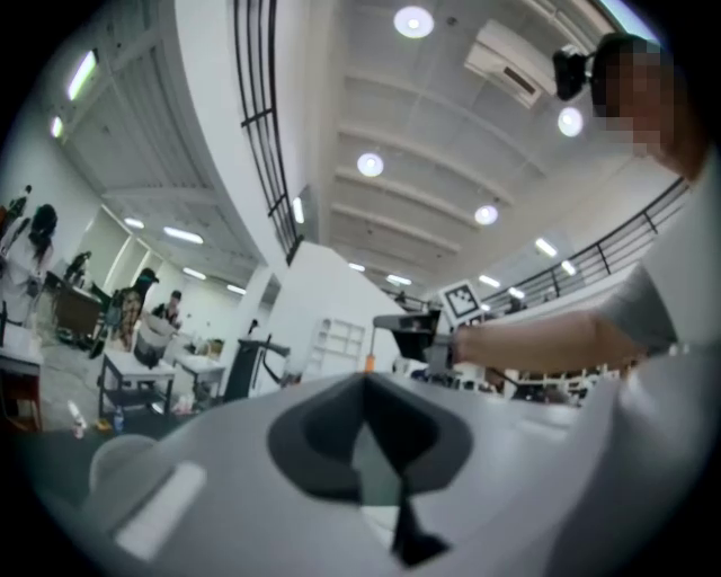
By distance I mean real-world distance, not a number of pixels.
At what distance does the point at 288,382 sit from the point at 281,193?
3320mm

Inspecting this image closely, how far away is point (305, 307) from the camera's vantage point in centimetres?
353.8

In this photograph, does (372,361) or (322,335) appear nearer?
(372,361)

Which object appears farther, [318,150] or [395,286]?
[395,286]

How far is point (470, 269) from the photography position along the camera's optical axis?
5.68m

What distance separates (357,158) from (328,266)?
11.218ft

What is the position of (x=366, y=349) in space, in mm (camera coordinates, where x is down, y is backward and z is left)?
(1253, -3442, -111)

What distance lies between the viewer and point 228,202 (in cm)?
146.7

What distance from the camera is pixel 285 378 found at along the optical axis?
256.6 cm

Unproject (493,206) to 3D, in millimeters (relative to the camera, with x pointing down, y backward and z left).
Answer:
(-2770, -4427, -4380)

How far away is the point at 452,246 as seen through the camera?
6.32 metres

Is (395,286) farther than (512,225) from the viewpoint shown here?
Yes

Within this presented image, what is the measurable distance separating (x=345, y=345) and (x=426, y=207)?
5.09 m

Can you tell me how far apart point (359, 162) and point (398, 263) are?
5.51 meters

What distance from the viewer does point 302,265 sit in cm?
390.1

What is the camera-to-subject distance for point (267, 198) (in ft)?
7.62

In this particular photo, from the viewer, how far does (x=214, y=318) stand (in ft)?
16.35
